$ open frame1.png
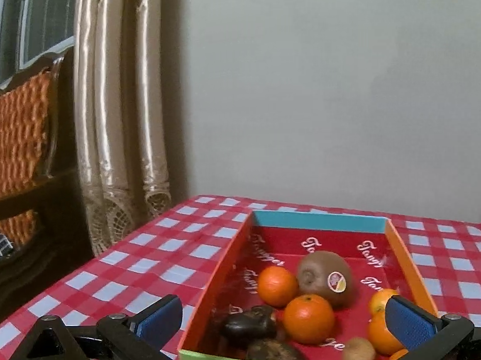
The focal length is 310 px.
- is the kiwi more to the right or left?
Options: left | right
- right
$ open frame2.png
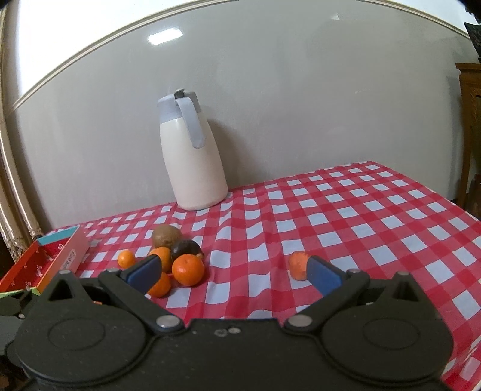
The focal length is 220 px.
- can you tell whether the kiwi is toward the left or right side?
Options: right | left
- left
